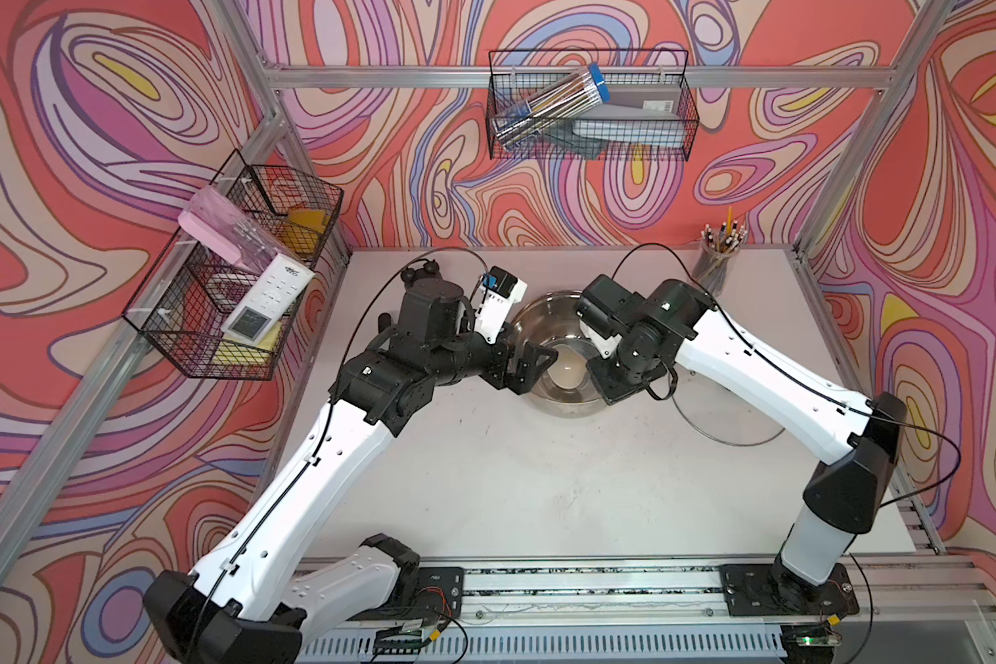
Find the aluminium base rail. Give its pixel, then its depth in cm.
(697, 612), 74.5 cm
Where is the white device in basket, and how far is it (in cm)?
(263, 309), 70.4 cm
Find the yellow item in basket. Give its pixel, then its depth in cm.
(303, 228), 78.9 cm
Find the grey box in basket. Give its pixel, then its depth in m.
(634, 114), 0.894 m
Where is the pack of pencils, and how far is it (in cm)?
(567, 98), 79.8 cm
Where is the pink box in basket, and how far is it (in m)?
(226, 227), 0.720 m
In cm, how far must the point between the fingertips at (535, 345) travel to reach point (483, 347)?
11.5
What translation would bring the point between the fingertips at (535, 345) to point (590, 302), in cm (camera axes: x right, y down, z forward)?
7.3, -6.4, -10.3
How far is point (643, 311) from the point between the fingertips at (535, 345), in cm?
22.6
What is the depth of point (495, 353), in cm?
61.1
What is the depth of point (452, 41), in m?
0.888
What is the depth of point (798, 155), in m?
1.075
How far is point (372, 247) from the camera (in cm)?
126.3
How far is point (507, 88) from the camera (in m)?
0.905
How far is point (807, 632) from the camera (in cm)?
72.5
